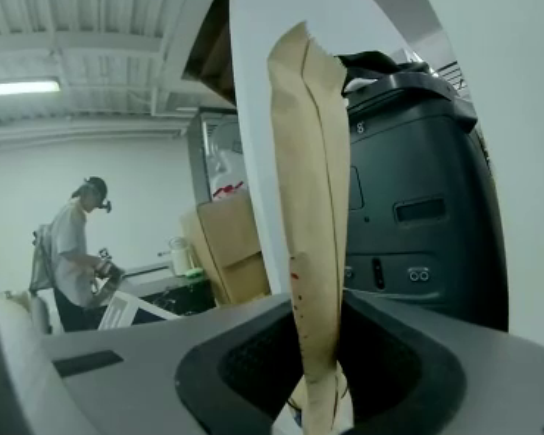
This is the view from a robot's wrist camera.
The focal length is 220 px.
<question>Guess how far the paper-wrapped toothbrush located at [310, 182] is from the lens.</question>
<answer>7.7 cm</answer>
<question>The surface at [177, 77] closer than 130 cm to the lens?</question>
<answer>no</answer>
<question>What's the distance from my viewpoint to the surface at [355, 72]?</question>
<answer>56.2 cm</answer>
